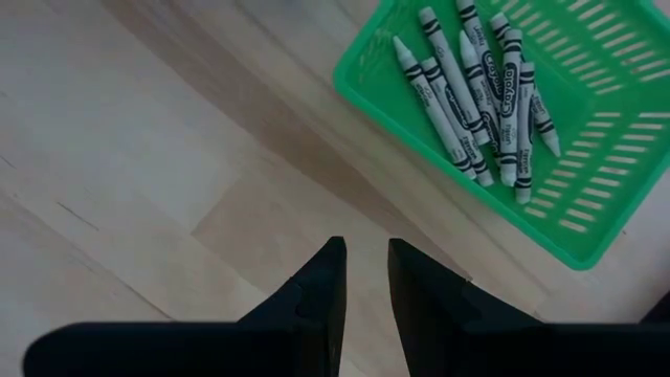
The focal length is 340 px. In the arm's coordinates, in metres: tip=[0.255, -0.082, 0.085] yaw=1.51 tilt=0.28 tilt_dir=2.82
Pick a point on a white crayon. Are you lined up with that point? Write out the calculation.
White crayon: at (429, 64)
Spot straight below the gripper: (343, 206)
Error right in the image ≈ 0.047 m
Error up in the image ≈ 0.081 m
Image right, in the arm's axes = (cos(yaw), sin(yaw)) = (cos(1.51), sin(1.51)) = (0.061, 0.998)
Image up, in the arm's axes = (-sin(yaw), cos(yaw)) = (-0.998, 0.061)
Move = error right * image right + error up * image up = 0.047 * (0.061, 0.998) + 0.081 * (-0.998, 0.061) = (-0.078, 0.052) m
Target = tip + move = (0.255, -0.082) + (-0.078, 0.052) = (0.177, -0.030) m
Distance to move = sqrt((-0.078)^2 + 0.052^2) = 0.094 m
Lined up (within 0.02 m)? 0.094 >= 0.02, so no
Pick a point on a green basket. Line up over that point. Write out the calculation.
Green basket: at (597, 42)
Spot straight below the gripper: (343, 206)
Error right in the image ≈ 0.129 m
Error up in the image ≈ 0.089 m
Image right, in the arm's axes = (cos(yaw), sin(yaw)) = (cos(1.51), sin(1.51)) = (0.061, 0.998)
Image up, in the arm's axes = (-sin(yaw), cos(yaw)) = (-0.998, 0.061)
Move = error right * image right + error up * image up = 0.129 * (0.061, 0.998) + 0.089 * (-0.998, 0.061) = (-0.081, 0.134) m
Target = tip + move = (0.255, -0.082) + (-0.081, 0.134) = (0.174, 0.052) m
Distance to move = sqrt((-0.081)^2 + 0.134^2) = 0.157 m
Lined up before moving (within 0.02 m)? 0.157 >= 0.02, so no
